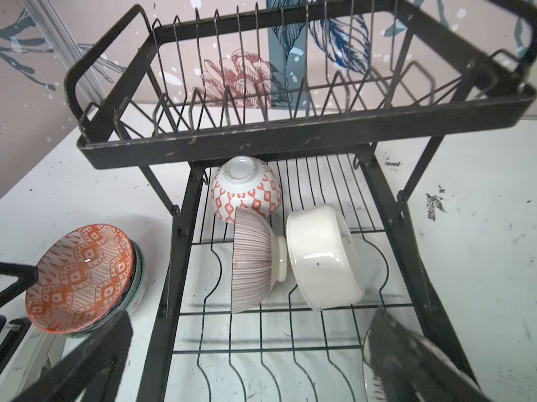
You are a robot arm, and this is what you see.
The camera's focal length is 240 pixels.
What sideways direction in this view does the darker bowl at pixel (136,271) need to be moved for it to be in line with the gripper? right
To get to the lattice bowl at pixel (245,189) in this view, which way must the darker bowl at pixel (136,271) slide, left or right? right
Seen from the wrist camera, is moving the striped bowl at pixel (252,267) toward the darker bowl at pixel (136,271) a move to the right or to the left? left
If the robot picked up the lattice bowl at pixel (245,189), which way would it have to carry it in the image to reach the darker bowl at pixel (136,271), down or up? down
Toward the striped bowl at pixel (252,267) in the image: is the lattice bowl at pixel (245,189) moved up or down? down
